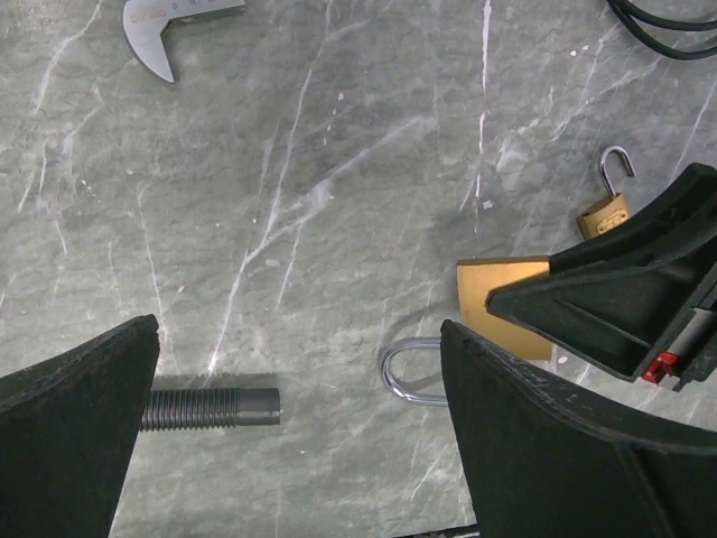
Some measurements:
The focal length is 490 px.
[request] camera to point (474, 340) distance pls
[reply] 127 millimeters
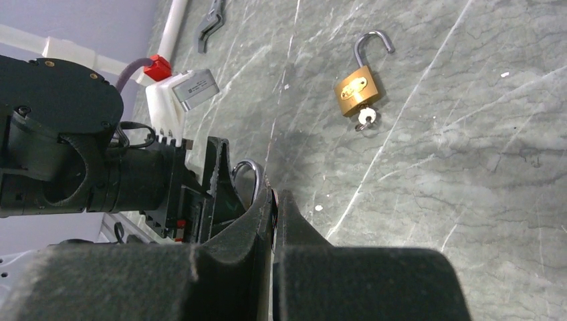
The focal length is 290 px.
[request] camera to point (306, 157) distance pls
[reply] 290 millimeters
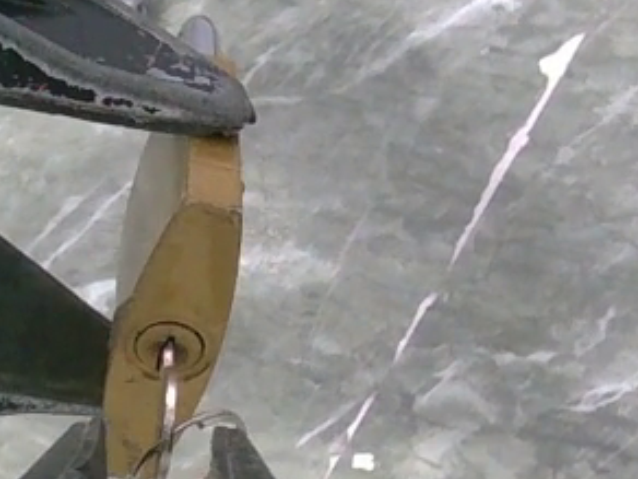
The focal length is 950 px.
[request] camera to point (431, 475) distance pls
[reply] 302 millimeters
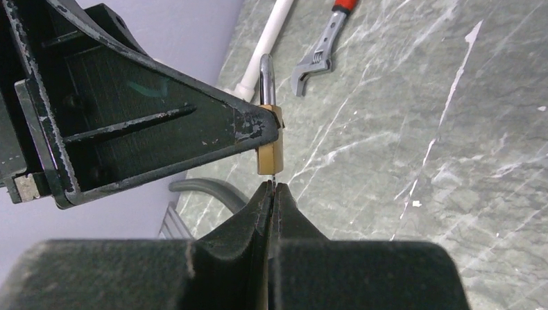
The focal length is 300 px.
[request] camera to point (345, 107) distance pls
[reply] 367 millimeters
